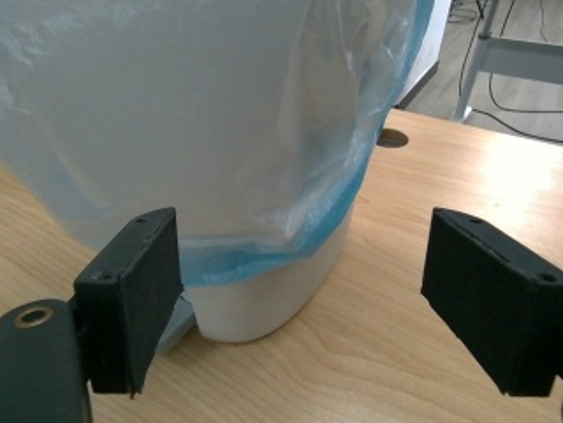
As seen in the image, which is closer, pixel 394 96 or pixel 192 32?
pixel 192 32

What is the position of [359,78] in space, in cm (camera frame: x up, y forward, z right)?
(5.8, 16.9, 3.4)

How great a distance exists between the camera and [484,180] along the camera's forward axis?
15.48 inches

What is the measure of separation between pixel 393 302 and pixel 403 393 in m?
0.07

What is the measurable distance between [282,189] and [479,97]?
2.23 metres

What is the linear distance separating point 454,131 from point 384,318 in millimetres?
308

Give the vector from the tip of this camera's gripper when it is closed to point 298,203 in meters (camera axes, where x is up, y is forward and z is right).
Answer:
(0.010, 0.060, 0.002)

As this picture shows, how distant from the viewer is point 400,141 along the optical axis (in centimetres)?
45.5

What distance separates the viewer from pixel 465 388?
0.23m

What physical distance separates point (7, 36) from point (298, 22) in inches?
3.45

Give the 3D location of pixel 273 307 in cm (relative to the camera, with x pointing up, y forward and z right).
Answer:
(-5.9, 23.5, -0.5)

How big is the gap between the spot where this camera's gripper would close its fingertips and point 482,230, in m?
0.05

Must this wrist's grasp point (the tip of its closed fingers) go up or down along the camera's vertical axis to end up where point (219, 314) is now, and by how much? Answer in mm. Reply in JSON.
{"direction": "down", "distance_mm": 54}

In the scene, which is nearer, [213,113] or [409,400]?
[213,113]

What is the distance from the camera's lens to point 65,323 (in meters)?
0.06

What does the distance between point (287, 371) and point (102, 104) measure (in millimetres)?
185

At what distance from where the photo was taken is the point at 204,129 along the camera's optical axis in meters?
0.13

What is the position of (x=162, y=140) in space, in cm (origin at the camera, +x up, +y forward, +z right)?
(2.4, 12.7, -4.0)

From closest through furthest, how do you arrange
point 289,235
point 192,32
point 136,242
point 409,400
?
point 136,242 → point 192,32 → point 289,235 → point 409,400

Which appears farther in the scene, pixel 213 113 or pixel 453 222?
pixel 213 113

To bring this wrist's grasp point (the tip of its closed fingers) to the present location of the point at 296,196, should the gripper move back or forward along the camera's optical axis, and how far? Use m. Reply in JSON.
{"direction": "forward", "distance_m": 0.057}

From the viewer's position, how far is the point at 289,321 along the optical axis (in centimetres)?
26.1

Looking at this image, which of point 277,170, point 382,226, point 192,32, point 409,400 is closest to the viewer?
point 192,32

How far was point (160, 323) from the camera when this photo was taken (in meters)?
0.09

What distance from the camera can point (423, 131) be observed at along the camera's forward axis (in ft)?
1.56

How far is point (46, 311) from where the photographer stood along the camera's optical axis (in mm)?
62

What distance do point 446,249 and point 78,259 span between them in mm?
295
